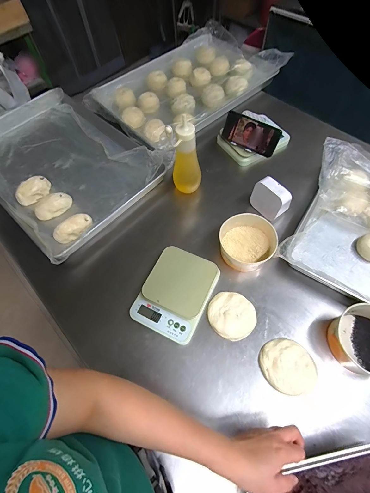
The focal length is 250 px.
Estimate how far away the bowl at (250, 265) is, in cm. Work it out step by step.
Edges: (219, 241), (278, 241)
Actual span across the line of sight ≈ 14.3 cm
Apparent span = 278 - 219 = 59 px
Distance from the camera = focal length · actual span / apparent span = 250 · 14.3 / 59 = 60.6 cm
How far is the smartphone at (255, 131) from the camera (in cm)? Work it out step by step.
Edges: (224, 124), (277, 144)
Actual span across the line of sight ≈ 16.3 cm
Apparent span = √((277 - 224)² + (144 - 124)²) = 57 px
Distance from the camera = focal length · actual span / apparent span = 250 · 16.3 / 57 = 71.5 cm
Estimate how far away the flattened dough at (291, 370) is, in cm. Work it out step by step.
Edges: (259, 365), (316, 366)
Actual span across the line of sight ≈ 11.4 cm
Apparent span = √((316 - 259)² + (366 - 365)²) = 57 px
Distance from the camera = focal length · actual span / apparent span = 250 · 11.4 / 57 = 50.0 cm
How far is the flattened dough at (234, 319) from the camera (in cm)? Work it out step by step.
Edges: (232, 292), (232, 341)
Actual span across the line of sight ≈ 11.0 cm
Apparent span = 341 - 292 = 49 px
Distance from the camera = focal length · actual span / apparent span = 250 · 11.0 / 49 = 56.1 cm
